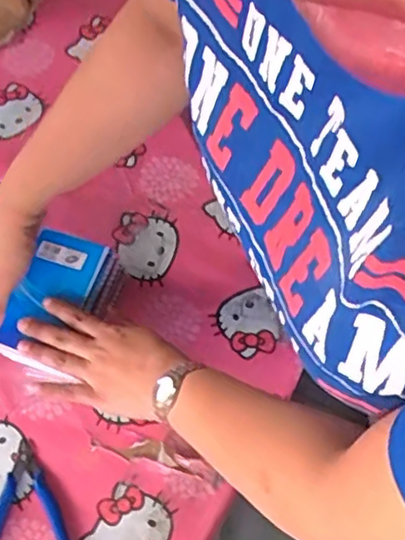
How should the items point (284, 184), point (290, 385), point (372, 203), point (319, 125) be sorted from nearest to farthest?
1. point (372, 203)
2. point (319, 125)
3. point (284, 184)
4. point (290, 385)

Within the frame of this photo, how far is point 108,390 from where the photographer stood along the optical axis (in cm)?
54.8

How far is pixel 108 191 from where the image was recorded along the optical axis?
2.377 feet

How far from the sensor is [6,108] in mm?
785

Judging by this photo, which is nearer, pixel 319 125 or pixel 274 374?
pixel 319 125

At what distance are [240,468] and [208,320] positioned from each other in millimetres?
271

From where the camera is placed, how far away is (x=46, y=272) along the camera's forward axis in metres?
0.604

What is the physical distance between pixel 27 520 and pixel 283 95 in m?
0.460

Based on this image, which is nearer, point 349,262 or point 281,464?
point 349,262

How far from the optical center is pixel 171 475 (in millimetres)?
590

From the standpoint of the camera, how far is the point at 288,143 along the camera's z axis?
321mm

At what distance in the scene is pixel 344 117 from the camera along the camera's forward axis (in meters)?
0.275

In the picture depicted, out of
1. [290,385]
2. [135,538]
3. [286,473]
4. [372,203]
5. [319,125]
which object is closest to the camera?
[372,203]

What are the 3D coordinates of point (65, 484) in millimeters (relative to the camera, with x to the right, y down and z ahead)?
(-132, 208, 589)

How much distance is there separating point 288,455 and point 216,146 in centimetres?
19.1

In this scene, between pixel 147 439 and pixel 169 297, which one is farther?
pixel 169 297

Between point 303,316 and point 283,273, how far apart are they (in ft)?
0.098

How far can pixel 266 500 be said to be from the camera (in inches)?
15.19

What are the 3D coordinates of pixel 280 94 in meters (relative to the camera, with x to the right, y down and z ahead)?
(0.038, -0.086, 0.315)

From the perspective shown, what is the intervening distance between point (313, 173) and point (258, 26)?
0.254ft

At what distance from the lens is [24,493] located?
1.916 ft

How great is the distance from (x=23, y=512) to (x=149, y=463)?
12.7cm

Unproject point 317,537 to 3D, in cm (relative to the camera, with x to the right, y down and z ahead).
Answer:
(6.5, 15.1, 34.9)
